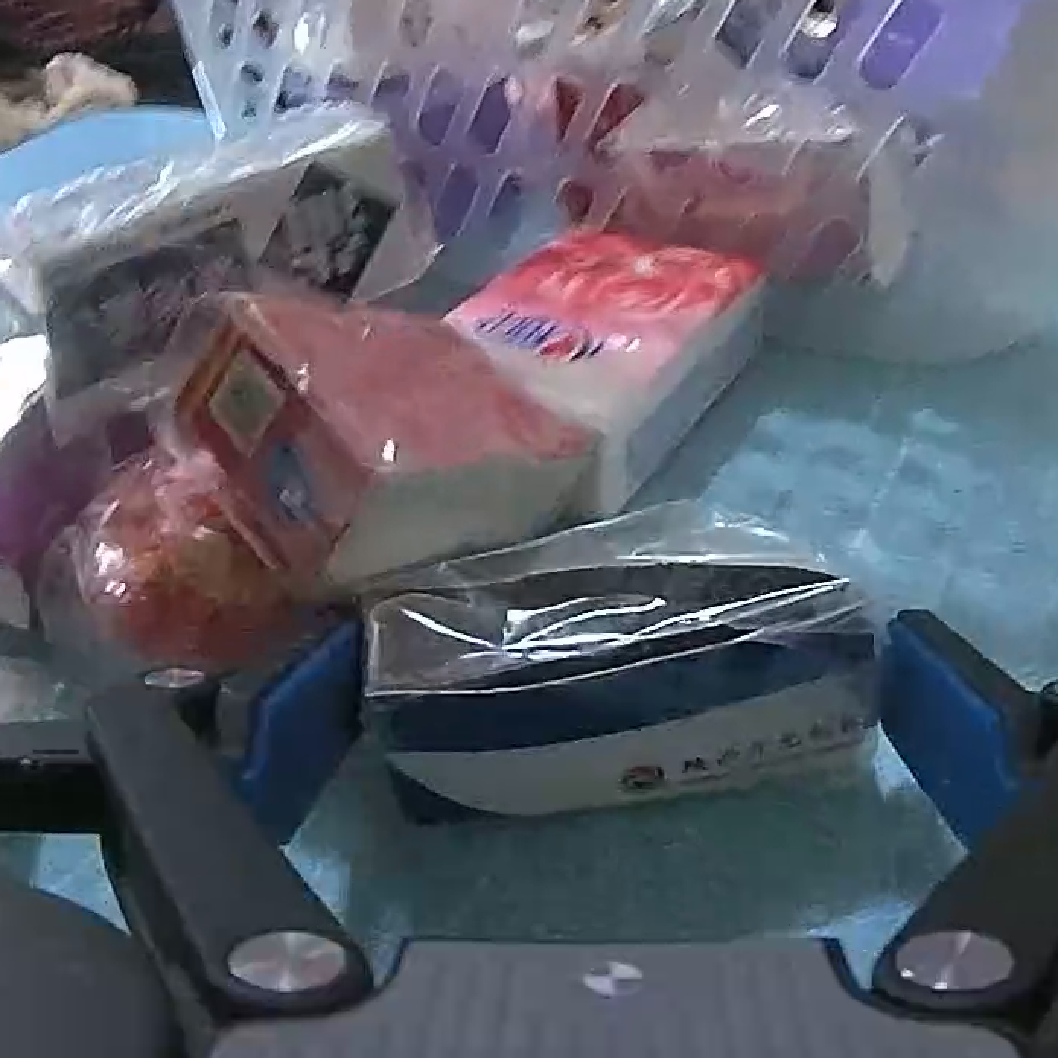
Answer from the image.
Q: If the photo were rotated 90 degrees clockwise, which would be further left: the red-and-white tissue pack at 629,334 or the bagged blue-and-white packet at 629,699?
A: The bagged blue-and-white packet.
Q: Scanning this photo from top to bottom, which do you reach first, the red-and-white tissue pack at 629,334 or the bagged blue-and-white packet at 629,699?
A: The red-and-white tissue pack.
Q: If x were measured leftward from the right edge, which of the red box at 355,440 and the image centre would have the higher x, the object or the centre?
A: The object.
